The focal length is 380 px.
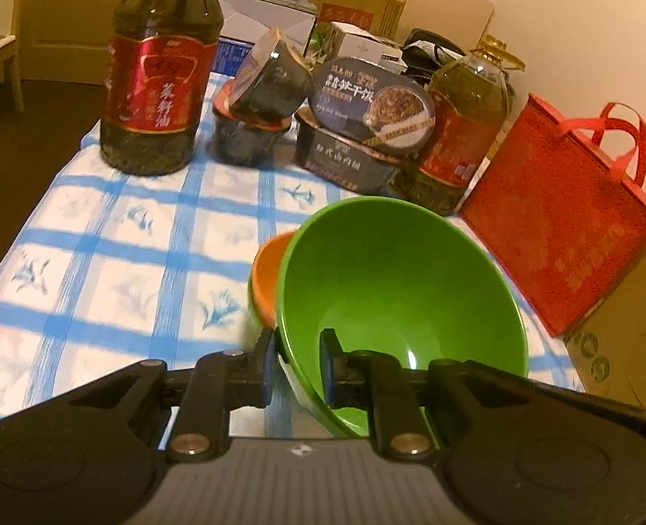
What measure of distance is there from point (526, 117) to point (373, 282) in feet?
1.816

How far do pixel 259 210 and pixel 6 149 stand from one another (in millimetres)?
1327

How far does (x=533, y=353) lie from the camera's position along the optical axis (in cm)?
51.7

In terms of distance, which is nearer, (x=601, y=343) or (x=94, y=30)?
(x=601, y=343)

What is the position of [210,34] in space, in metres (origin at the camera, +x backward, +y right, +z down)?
(-0.416, -0.146, -0.302)

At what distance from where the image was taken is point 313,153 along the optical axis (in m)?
0.630

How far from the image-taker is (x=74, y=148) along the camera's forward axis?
1.197 metres

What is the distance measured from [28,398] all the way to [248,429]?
0.210m

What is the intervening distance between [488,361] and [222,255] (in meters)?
0.341

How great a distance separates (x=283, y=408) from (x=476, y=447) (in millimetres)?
309

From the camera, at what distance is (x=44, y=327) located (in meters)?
0.295

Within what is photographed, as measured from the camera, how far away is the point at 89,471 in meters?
0.046

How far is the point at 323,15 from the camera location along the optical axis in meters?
1.287

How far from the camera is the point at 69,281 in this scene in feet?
1.122

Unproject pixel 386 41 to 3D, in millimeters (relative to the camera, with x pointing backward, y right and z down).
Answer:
(-1349, 277, -909)

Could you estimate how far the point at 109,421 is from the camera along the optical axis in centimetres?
6.1

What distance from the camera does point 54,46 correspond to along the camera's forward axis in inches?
52.80

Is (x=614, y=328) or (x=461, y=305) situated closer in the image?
(x=461, y=305)

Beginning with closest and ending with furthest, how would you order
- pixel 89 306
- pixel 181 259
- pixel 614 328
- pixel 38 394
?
pixel 38 394
pixel 89 306
pixel 181 259
pixel 614 328

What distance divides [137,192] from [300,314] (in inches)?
15.41

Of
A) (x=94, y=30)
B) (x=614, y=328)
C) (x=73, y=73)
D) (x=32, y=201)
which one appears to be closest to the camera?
(x=614, y=328)

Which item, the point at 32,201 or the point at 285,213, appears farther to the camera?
the point at 32,201

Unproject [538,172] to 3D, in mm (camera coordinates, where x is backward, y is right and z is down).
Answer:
(-573, 384, -154)
